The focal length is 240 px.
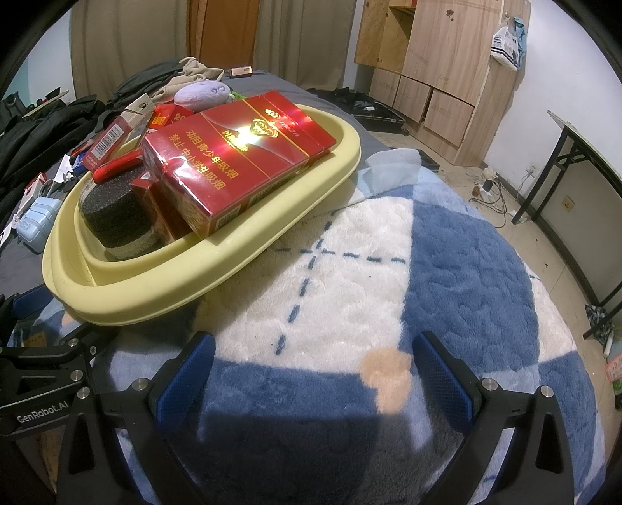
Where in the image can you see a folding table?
[583,155]

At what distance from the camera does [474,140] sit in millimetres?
1256

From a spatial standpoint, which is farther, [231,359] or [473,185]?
[473,185]

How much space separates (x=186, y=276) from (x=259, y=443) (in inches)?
2.94

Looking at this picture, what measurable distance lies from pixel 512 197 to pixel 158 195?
1824 millimetres

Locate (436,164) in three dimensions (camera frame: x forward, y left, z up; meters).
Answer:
(1.228, -0.718, 0.594)

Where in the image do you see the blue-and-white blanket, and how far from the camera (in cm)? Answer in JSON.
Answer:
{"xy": [447, 272], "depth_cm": 13.8}

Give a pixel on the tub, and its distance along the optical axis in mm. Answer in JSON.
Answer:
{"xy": [218, 268], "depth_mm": 89}

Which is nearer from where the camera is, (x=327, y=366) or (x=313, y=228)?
(x=327, y=366)

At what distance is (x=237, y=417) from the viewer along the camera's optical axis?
0.272 feet

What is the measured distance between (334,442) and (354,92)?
2.248 metres

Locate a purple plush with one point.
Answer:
(202, 95)

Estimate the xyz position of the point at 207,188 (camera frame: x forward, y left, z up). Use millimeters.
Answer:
(85, 44, 29)

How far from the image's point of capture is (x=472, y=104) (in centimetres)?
105.9

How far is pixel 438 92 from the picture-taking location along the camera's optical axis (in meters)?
1.223

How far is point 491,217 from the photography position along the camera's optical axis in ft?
3.152

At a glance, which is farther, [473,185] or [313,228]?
[473,185]

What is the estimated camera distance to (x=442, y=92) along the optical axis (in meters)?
1.206

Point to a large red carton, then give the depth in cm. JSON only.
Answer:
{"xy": [241, 155], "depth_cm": 9.9}

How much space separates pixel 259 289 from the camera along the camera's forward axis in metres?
0.121

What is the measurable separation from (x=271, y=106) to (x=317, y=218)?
7.9cm

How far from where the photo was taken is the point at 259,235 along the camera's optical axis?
0.324 feet
